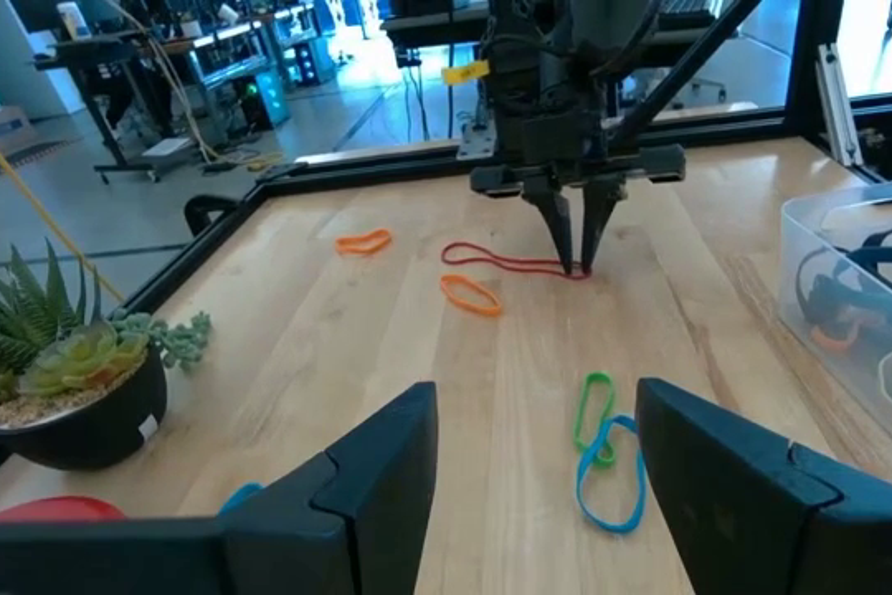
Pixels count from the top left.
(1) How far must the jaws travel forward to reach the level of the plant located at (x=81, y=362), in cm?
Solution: 19 centimetres or so.
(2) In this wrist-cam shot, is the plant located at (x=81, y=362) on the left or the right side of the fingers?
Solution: Going by the photo, left.
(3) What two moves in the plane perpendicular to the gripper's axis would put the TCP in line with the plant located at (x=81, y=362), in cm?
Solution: Move 25 centimetres to the left and 9 centimetres down.
